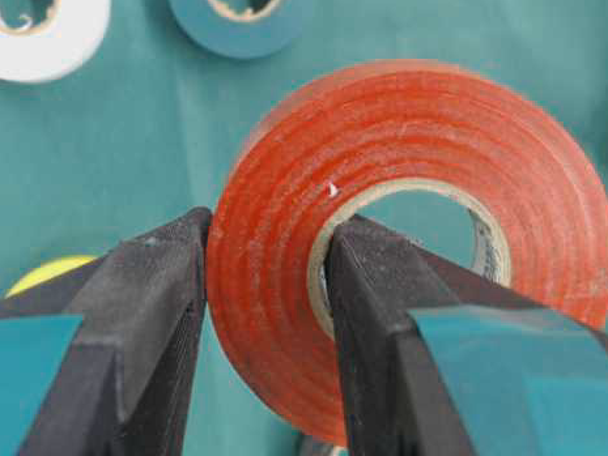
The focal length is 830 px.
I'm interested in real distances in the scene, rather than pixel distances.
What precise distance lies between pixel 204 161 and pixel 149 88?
4.5 cm

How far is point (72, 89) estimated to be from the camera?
1.321 ft

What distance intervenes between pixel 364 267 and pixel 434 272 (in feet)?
0.033

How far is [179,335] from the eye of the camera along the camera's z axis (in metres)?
0.129

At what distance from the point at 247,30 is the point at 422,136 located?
26.5 centimetres

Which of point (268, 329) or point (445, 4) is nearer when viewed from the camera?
point (268, 329)

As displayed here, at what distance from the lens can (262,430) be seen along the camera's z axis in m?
0.425

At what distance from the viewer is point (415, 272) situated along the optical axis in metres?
0.119

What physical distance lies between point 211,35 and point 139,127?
5.8 centimetres

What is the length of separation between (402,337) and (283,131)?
0.061 m

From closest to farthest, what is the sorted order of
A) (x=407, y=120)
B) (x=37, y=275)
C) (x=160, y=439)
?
(x=160, y=439) < (x=407, y=120) < (x=37, y=275)

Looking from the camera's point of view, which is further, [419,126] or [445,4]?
[445,4]

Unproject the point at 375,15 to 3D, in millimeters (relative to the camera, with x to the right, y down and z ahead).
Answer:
(36, -107, 417)

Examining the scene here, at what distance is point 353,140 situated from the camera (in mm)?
145

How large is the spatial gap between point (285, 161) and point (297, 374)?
0.042m

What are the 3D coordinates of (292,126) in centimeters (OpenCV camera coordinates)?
(-0.2, -1.8, 14.4)

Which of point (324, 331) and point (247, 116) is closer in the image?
point (324, 331)

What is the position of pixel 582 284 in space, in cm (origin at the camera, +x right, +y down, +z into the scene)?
(5.0, 1.0, 15.3)

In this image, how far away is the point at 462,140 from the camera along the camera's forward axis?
14.5cm

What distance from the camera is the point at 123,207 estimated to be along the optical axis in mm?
409

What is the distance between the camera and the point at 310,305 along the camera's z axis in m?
0.156

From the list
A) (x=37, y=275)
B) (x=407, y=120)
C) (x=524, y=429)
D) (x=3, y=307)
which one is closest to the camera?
(x=524, y=429)

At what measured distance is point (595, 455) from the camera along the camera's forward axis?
0.235 ft
